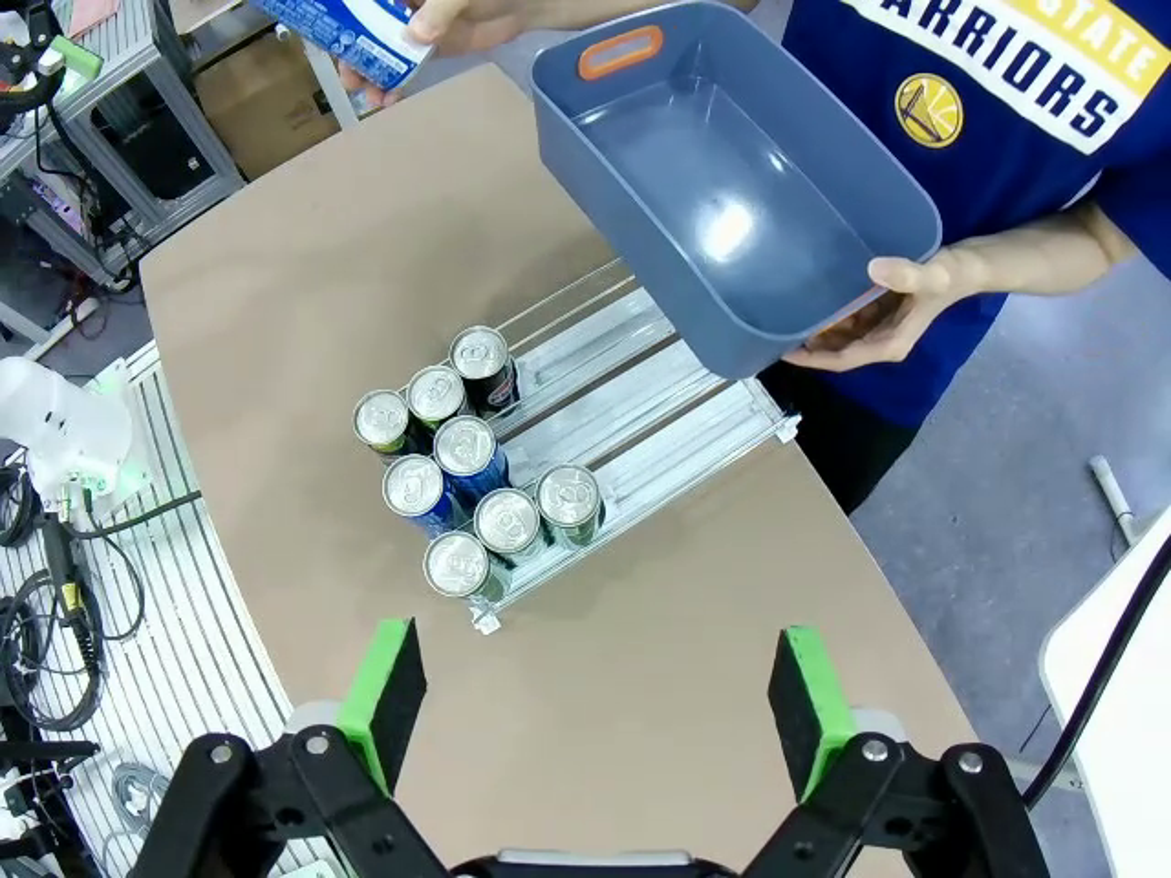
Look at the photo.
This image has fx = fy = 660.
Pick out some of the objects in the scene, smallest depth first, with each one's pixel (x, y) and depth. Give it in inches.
- soda can: [456, 564], 20.0 in
- soda can: [507, 522], 20.3 in
- soda can: [571, 507], 20.4 in
- soda can: [416, 489], 20.6 in
- soda can: [467, 449], 21.0 in
- soda can: [381, 419], 22.0 in
- soda can: [436, 396], 22.1 in
- soda can: [478, 353], 22.7 in
- white table: [196, 664], 29.5 in
- cardboard box: [264, 101], 62.6 in

